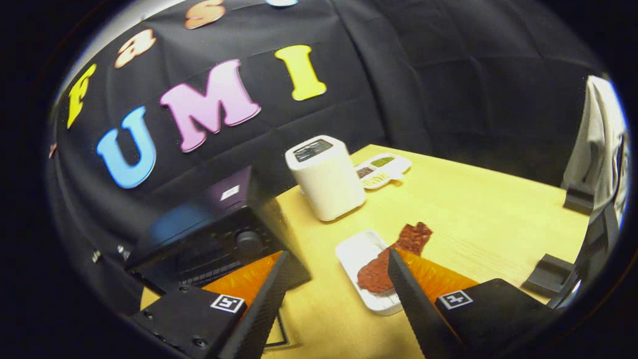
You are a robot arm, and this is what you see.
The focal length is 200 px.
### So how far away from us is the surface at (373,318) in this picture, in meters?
0.193 metres from the camera.

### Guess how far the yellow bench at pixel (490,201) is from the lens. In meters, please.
Looks like 0.270 metres.

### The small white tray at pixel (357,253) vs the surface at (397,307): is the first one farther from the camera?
yes

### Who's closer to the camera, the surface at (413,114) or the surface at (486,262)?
Should be the surface at (486,262).

